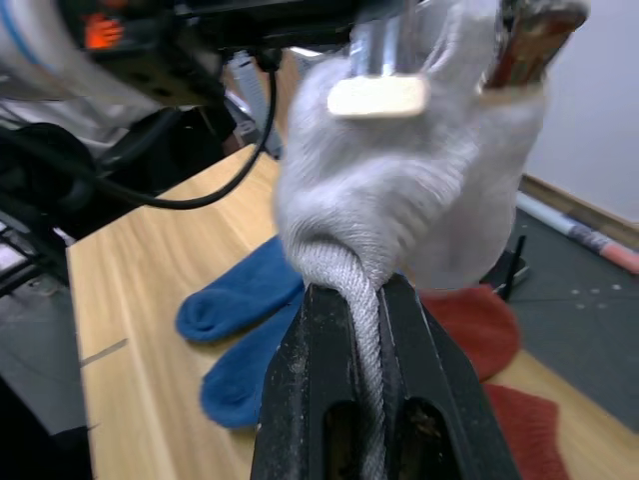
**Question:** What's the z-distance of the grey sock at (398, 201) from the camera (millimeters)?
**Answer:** Approx. 81 millimeters

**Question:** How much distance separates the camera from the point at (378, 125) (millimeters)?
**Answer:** Approx. 86 millimeters

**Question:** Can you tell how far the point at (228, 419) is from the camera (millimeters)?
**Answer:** Approx. 276 millimeters

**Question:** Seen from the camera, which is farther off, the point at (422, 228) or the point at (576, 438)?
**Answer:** The point at (576, 438)

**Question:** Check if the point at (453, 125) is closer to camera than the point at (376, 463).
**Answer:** Nope

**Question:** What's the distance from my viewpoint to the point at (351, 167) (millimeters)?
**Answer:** Approx. 87 millimeters

